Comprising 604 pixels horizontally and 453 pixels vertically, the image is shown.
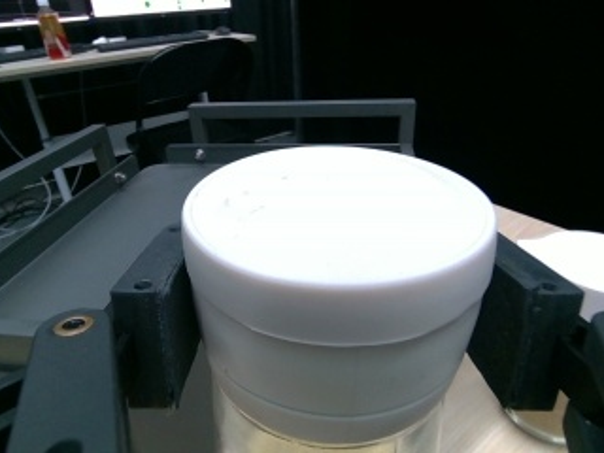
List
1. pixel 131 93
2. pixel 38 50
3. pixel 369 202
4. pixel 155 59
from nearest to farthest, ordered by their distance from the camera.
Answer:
pixel 369 202, pixel 155 59, pixel 38 50, pixel 131 93

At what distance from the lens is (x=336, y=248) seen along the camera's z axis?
67mm

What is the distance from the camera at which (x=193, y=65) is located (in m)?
1.407

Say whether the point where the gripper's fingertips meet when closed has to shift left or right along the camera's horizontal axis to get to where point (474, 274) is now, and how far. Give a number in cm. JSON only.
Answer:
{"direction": "right", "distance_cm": 2.2}

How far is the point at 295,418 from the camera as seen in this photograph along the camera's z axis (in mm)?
74

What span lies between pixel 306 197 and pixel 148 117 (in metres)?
2.217

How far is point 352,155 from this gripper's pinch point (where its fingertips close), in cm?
2.9

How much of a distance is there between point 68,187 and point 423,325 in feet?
7.069

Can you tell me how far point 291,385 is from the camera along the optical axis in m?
0.070

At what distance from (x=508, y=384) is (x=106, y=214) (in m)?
0.315

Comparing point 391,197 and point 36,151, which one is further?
point 36,151

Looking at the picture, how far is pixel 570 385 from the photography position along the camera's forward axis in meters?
0.071

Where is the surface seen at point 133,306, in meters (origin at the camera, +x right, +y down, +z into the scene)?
(-0.030, 0.014, 0.071)

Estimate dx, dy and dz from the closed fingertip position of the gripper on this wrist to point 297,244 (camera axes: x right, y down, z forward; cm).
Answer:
(-0.7, -0.5, -4.6)

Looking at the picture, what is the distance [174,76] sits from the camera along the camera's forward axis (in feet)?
4.556

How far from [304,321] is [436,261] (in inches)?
0.88

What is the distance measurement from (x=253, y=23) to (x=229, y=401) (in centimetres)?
248.8

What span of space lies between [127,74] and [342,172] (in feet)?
7.106

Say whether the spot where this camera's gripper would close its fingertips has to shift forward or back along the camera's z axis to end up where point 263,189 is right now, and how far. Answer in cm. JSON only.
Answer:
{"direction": "back", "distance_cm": 2.9}

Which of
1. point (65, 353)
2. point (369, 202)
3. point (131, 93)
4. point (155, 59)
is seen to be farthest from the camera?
point (131, 93)

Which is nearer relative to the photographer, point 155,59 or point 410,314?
point 410,314

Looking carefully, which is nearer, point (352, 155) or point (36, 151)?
point (352, 155)

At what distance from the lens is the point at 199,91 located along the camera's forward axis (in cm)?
153.3

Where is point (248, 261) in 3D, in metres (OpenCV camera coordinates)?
(-0.008, 0.005, 0.064)

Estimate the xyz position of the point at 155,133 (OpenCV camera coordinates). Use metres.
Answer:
(-0.611, -0.390, 1.692)

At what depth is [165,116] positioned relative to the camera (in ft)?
6.889

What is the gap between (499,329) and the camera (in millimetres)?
81
